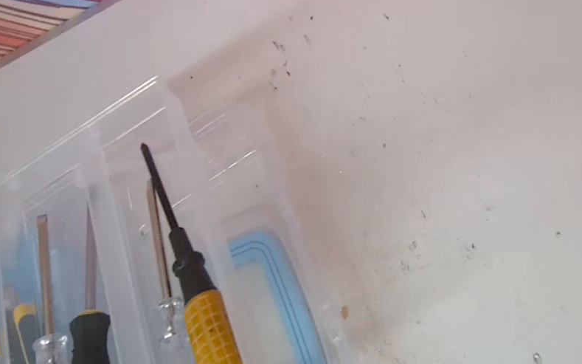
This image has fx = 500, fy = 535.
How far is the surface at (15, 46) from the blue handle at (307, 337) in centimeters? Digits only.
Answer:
50.1
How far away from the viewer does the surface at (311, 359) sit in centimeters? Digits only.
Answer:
35.5
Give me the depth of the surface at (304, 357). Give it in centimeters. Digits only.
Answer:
35.7
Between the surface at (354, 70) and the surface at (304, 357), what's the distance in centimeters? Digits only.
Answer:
21.1
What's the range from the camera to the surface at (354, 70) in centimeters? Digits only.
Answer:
41.1
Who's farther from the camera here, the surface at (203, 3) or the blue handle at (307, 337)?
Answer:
surface at (203, 3)
